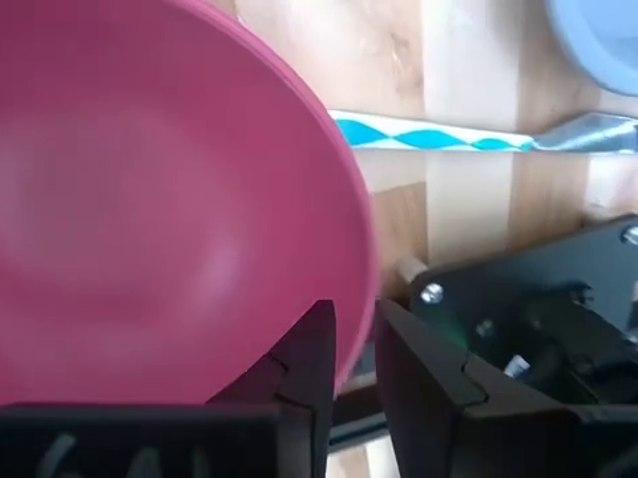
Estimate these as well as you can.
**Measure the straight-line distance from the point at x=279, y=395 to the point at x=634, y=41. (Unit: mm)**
about 217 millimetres

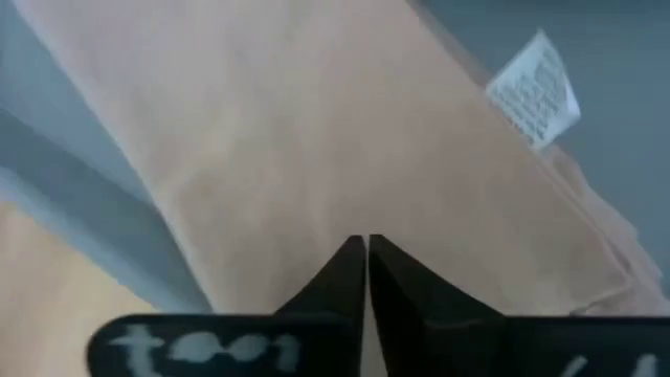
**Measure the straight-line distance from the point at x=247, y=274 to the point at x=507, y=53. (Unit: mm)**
about 122 millimetres

